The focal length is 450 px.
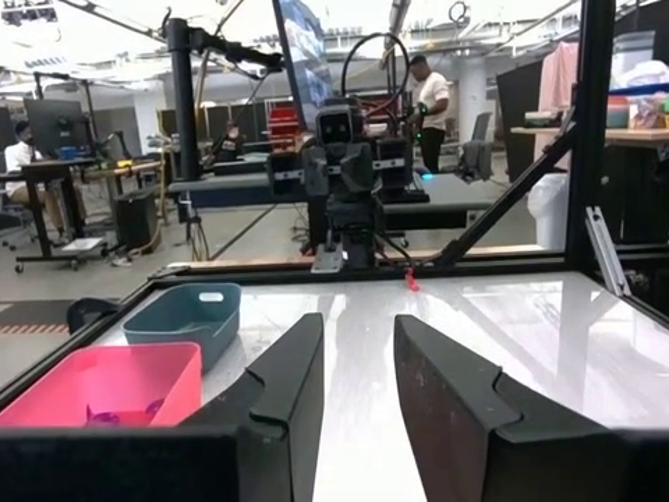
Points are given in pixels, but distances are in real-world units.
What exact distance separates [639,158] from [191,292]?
10.425 feet

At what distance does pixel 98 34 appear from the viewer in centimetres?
481.9

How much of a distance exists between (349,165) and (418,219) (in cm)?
56.9

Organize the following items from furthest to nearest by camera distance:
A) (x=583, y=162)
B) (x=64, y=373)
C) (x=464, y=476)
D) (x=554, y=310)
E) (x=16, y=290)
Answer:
(x=16, y=290), (x=583, y=162), (x=554, y=310), (x=64, y=373), (x=464, y=476)

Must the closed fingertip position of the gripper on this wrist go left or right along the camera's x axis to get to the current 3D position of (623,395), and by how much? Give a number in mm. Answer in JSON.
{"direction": "right", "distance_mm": 255}

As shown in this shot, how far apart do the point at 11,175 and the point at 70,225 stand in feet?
2.256

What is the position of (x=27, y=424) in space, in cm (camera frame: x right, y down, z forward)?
(-24.0, 13.5, 33.9)

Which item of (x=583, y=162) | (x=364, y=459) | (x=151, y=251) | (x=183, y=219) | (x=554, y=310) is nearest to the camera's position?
(x=364, y=459)

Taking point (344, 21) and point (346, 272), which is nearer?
point (346, 272)

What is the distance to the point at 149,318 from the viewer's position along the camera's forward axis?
544mm

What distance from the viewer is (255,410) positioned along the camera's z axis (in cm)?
6.1

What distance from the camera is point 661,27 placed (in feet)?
9.223

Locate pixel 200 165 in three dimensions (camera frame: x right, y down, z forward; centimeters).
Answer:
(-35.8, -22.7, 118.9)

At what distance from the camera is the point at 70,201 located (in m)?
4.216

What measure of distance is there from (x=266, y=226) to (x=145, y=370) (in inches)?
167.43

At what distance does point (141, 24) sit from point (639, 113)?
455.2cm

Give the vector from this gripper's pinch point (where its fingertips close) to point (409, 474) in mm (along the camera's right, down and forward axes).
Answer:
(49, 145, 223)

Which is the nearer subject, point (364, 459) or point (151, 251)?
point (364, 459)

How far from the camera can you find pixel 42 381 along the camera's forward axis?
0.363 metres

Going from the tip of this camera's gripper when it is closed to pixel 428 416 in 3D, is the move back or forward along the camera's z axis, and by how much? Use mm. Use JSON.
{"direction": "back", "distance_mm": 28}

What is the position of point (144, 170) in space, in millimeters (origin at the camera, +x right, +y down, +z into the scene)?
(-2066, -869, 4826)

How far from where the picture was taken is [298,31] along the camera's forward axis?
110.9 cm

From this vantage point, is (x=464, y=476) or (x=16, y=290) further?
(x=16, y=290)

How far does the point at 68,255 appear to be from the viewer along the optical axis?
13.280 ft

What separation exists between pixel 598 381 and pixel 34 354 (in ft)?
9.250

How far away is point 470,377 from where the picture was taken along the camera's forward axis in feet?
0.241

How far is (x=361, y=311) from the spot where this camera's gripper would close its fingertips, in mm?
532
